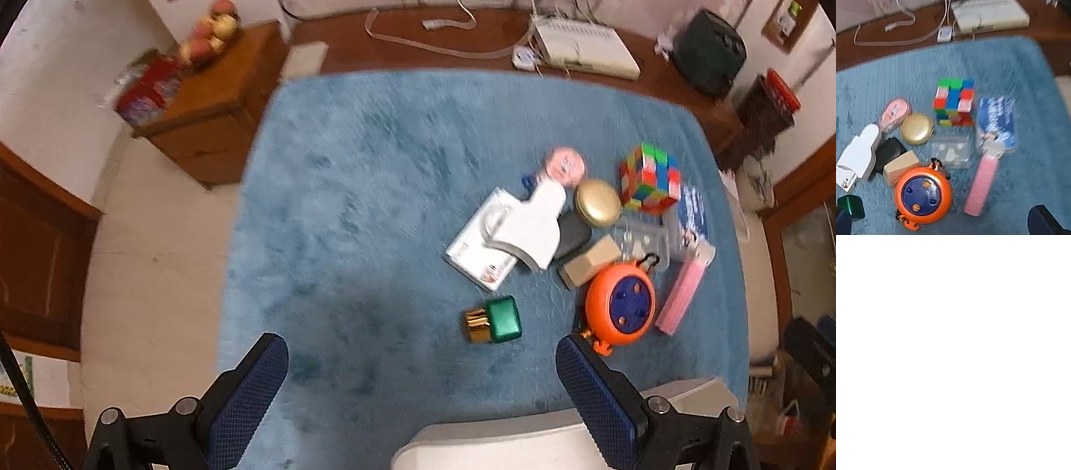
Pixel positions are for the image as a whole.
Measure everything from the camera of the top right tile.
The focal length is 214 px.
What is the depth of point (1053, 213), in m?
0.262
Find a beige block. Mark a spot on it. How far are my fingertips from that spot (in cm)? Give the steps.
Where the fingertips would meet: pixel (942, 205), depth ≈ 12.9 cm
Beige block: pixel (901, 167), depth ≈ 28.9 cm
Ahead = object depth - fingertip depth = 28.9 - 12.9 = 16.0 cm
Right of the fingertips ≈ -5.5 cm
Down from the fingertips ≈ -0.8 cm
Straight-line distance = sqrt(ahead^2 + right^2 + down^2) = sqrt(16.0^2 + (-5.5)^2 + (-0.8)^2) = 16.9 cm
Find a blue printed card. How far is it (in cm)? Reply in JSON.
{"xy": [998, 118], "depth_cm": 29.5}
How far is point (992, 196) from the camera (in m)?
0.290
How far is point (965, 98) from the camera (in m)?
0.294
